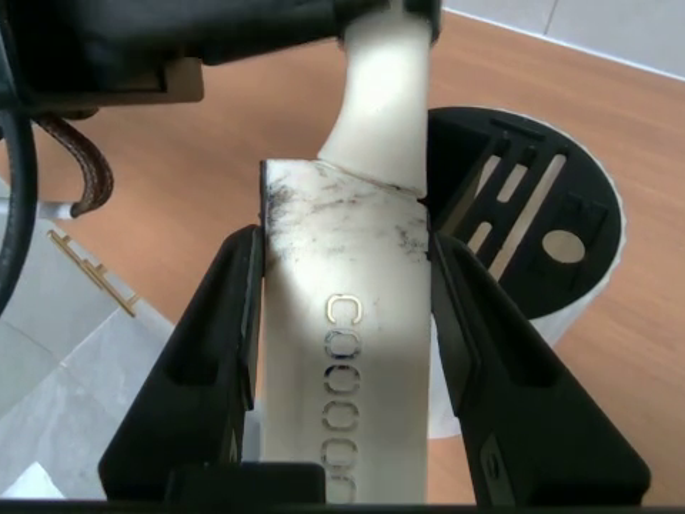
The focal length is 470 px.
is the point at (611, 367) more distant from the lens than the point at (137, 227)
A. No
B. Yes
A
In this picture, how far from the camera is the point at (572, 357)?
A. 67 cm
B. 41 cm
B
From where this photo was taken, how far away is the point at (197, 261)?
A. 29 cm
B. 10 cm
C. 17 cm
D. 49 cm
D
